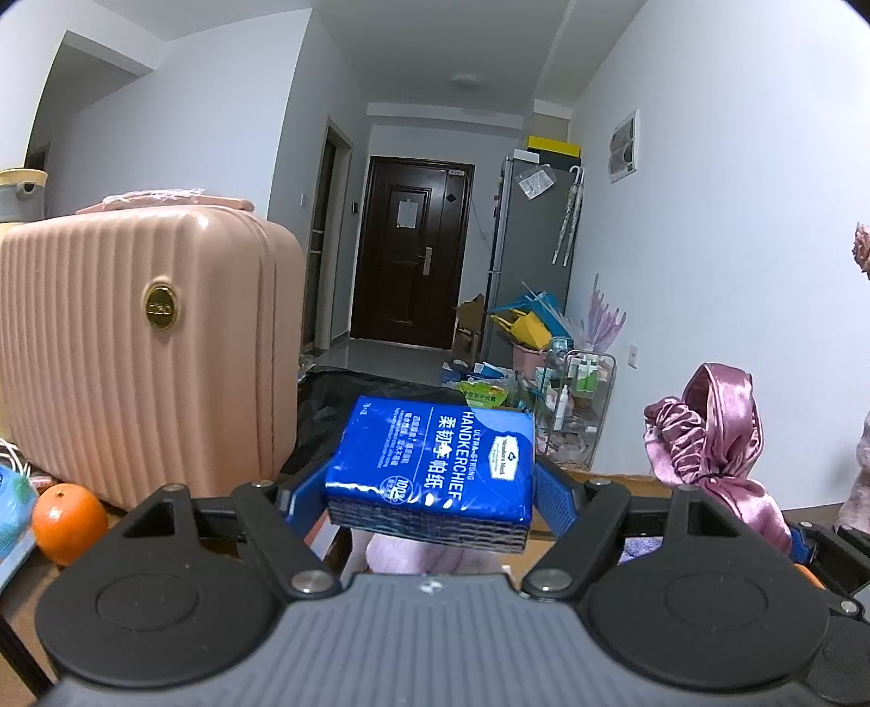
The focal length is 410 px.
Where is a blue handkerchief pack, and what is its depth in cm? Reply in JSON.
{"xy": [435, 463], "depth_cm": 13.3}
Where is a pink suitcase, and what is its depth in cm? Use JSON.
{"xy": [136, 354], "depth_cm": 20.2}
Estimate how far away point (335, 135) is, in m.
3.10
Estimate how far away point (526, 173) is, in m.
2.52
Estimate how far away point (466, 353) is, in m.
4.08
